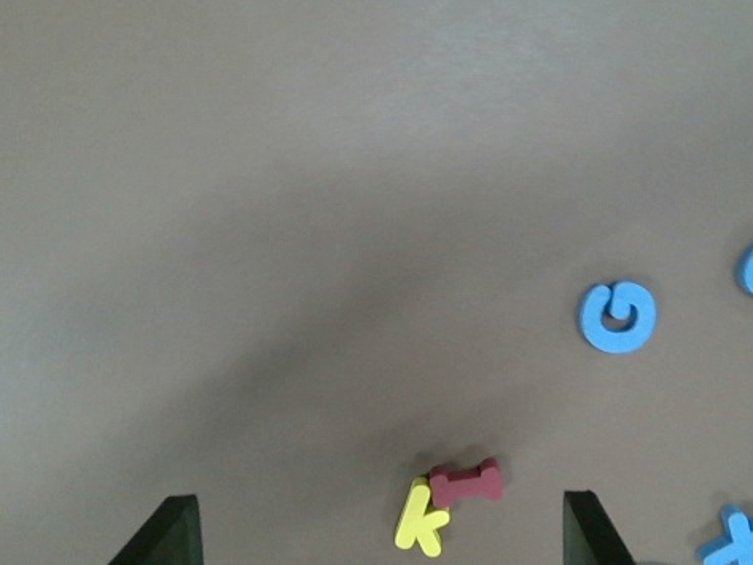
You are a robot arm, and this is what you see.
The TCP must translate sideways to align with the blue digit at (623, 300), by 10 cm to the right.
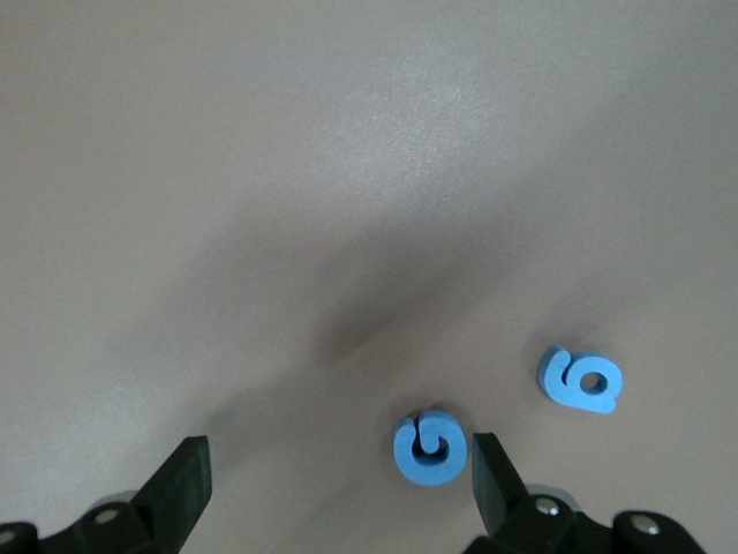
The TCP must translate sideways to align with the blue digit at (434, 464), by 4 cm to the right.
